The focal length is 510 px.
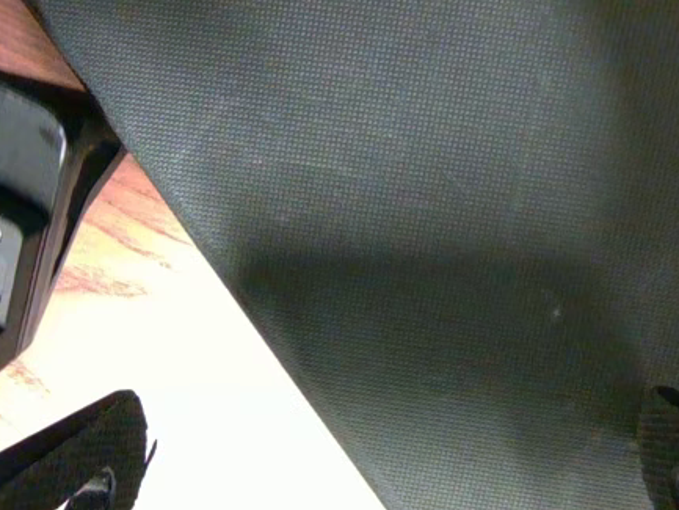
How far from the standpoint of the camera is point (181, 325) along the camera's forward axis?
0.196m

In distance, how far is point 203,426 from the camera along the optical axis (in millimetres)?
200

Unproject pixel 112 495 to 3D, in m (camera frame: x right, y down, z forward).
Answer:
(-0.040, 0.042, 0.094)

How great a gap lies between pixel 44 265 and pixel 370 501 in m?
0.139

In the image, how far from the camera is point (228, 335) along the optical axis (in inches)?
7.62

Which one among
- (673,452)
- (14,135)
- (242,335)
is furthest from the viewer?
(242,335)

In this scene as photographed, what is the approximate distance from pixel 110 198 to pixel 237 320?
0.065m

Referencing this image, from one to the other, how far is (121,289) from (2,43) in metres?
0.100

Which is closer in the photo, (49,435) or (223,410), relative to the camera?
(49,435)

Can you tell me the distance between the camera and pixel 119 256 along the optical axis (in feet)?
0.648

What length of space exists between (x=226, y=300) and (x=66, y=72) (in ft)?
0.332

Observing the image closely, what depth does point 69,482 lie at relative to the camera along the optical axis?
82 millimetres

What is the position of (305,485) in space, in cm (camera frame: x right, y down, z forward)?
(-1.3, 8.7, 19.6)

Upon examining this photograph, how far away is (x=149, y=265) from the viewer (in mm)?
196

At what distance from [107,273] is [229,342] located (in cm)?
5.3

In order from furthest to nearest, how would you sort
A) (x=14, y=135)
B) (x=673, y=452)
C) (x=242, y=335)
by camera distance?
(x=242, y=335), (x=14, y=135), (x=673, y=452)

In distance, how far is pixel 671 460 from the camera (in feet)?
0.265

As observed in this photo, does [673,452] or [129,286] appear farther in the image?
[129,286]

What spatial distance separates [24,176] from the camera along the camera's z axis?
0.105 m

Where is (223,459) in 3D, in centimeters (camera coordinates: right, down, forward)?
(-4.4, 7.8, 20.0)

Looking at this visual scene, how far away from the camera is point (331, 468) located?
19.3cm

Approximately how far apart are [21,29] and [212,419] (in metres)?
0.160

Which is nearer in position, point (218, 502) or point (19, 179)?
point (19, 179)
